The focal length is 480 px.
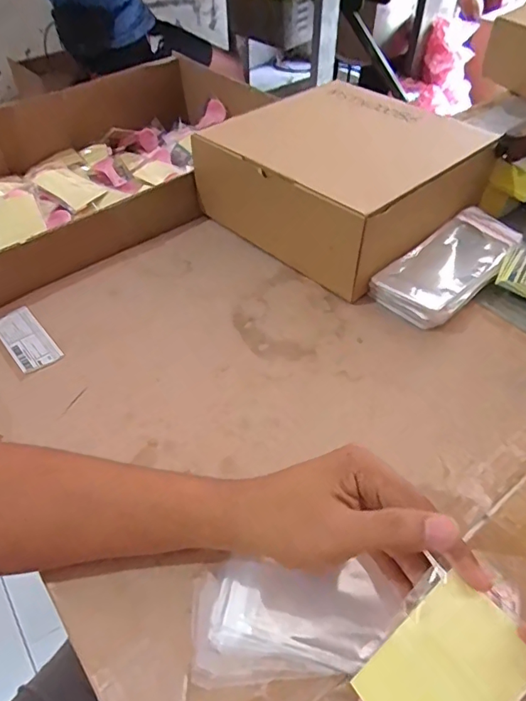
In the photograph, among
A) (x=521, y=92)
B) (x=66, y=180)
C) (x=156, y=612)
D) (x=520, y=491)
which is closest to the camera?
(x=156, y=612)

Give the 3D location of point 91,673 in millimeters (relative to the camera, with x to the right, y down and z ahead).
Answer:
(-108, 203, 301)

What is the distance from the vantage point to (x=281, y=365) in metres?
0.448

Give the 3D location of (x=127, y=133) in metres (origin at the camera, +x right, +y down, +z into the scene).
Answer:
(-0.238, -0.380, 0.841)

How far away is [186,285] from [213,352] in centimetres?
10.4

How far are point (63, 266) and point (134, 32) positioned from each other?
1693 mm

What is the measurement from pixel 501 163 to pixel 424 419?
0.358 metres

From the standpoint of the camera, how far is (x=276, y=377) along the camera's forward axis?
1.446ft

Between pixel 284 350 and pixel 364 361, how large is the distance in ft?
0.249

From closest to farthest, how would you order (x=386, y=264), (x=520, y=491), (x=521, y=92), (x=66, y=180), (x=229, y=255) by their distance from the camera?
(x=520, y=491) → (x=386, y=264) → (x=229, y=255) → (x=66, y=180) → (x=521, y=92)

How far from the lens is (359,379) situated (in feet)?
1.439

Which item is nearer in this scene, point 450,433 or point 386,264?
point 450,433

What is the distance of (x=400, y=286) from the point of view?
49.2 cm

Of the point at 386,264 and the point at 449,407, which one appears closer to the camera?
the point at 449,407

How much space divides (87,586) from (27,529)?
0.062 meters

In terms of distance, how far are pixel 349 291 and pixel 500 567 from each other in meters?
0.276

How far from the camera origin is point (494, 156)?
54.1cm

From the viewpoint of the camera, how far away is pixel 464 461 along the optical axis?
38.0 cm

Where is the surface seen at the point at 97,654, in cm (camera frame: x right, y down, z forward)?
(-10.6, 19.5, 30.6)

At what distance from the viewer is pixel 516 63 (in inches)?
34.67

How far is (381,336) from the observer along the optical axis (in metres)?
0.473

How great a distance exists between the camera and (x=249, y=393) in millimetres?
426

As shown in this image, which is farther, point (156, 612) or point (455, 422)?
point (455, 422)
